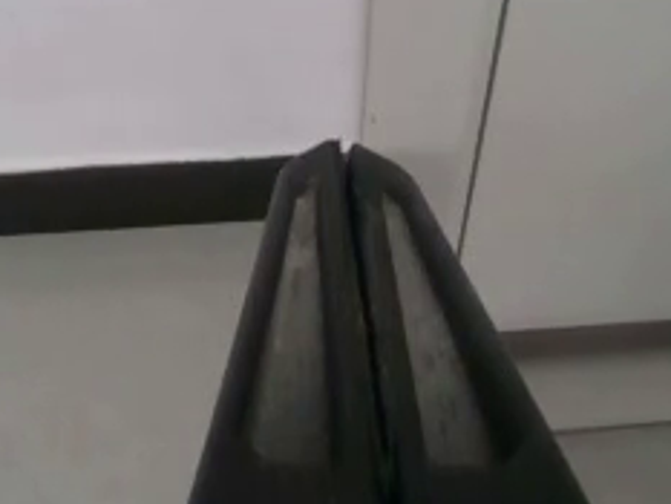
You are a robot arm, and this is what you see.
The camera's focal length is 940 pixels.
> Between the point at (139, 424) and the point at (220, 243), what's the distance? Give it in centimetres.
18.0 centimetres
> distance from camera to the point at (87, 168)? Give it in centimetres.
74.7 centimetres
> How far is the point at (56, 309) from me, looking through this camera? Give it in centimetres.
73.2 centimetres
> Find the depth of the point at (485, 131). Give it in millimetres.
471 millimetres
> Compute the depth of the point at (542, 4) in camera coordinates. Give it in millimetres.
425 millimetres
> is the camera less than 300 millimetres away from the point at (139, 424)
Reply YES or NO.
NO
